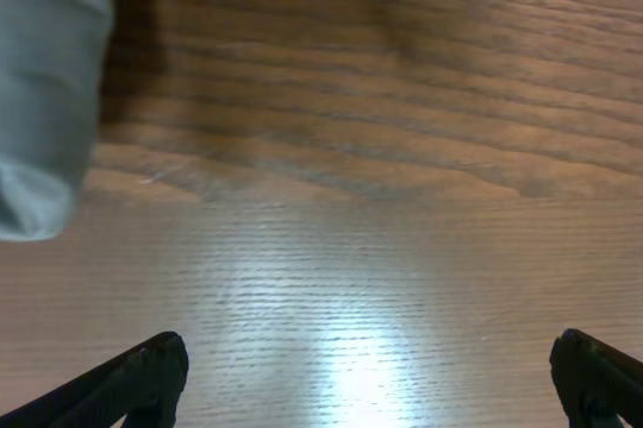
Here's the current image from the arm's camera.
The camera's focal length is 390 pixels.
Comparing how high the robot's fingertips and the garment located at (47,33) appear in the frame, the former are lower.
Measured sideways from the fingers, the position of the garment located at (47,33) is 86 mm to the left.
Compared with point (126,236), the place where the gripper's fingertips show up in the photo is lower.
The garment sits 102 mm from the camera.
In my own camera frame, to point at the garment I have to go up.
